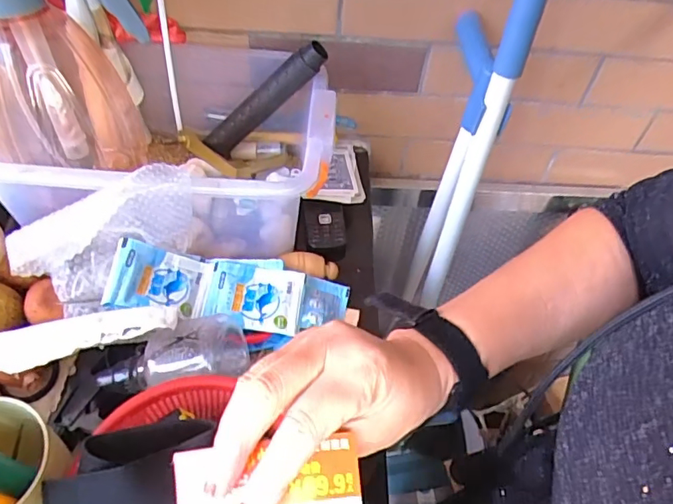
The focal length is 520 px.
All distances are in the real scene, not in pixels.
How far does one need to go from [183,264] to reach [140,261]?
0.127ft

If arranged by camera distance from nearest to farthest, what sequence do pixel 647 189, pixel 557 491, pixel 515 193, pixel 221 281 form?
pixel 557 491 < pixel 647 189 < pixel 221 281 < pixel 515 193

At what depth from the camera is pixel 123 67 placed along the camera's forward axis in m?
0.567

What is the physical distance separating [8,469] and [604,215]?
41.9cm

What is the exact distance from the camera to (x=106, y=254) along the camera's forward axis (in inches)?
18.69

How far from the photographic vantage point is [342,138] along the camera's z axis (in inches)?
27.01

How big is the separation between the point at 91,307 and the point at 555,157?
1.945 ft

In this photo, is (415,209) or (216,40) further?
(415,209)

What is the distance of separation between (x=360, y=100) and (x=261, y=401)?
1.570ft

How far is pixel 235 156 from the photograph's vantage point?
64.1 centimetres

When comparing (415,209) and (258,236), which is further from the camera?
(415,209)

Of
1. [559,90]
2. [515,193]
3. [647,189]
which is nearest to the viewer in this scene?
[647,189]

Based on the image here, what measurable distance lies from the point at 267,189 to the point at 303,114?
0.708ft

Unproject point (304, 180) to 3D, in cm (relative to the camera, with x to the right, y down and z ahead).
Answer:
(-2.7, -6.1, 44.7)

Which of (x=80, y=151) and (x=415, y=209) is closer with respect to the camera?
(x=80, y=151)

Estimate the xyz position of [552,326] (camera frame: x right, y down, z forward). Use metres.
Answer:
(0.144, 0.050, 0.349)

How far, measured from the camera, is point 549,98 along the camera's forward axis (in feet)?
2.075

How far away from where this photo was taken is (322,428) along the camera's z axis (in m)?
0.235

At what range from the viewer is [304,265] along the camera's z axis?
0.519 metres

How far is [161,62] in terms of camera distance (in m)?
0.583

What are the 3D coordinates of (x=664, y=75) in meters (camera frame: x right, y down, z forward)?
(0.375, -0.201, 0.598)

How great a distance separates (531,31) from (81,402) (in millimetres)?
481

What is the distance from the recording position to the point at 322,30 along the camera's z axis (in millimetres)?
579
